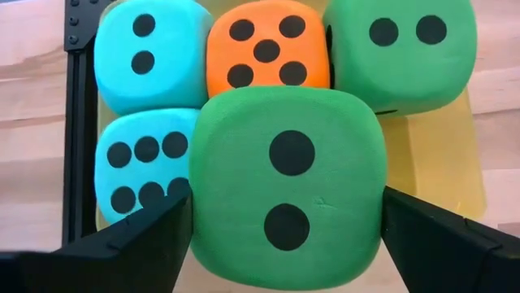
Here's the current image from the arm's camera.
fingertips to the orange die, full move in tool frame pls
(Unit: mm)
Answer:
You'd move 8 millimetres left, 54 millimetres up and 73 millimetres forward.
